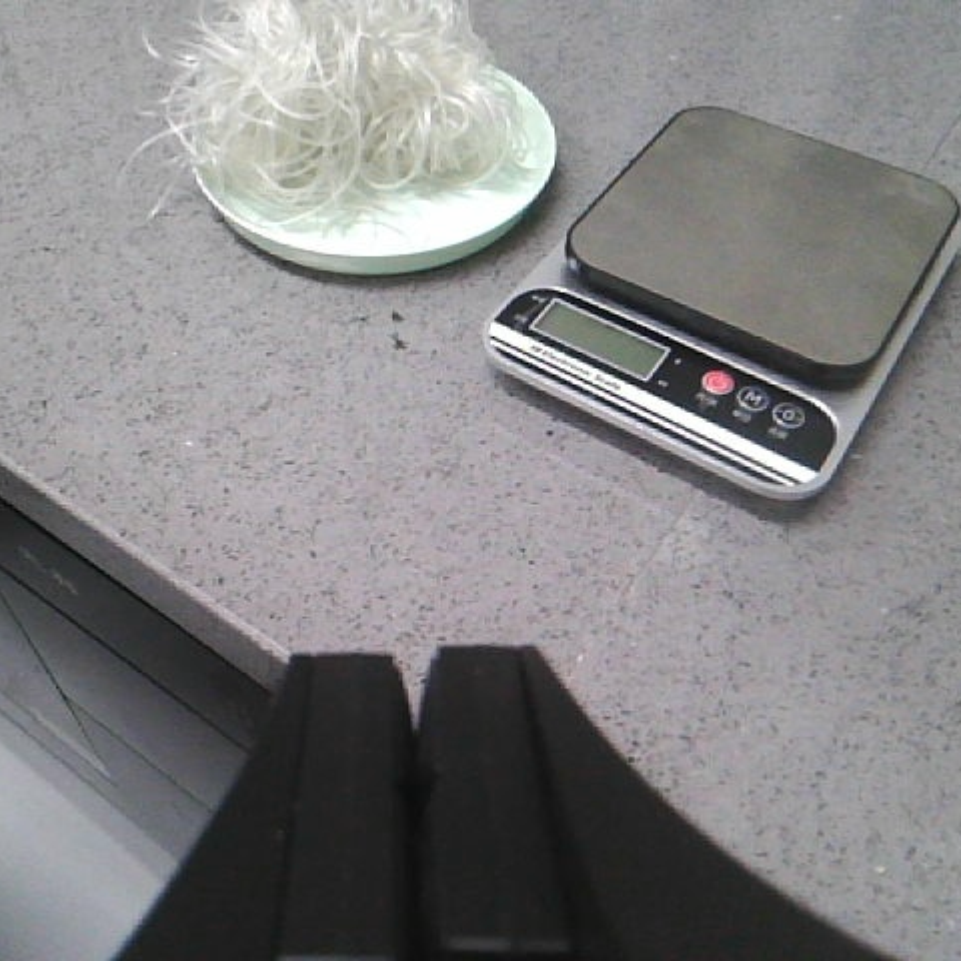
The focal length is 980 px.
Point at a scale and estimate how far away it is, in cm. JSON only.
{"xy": [733, 299], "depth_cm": 40.2}
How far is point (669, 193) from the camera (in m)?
0.445
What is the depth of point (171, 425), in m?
0.408
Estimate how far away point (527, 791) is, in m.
0.085
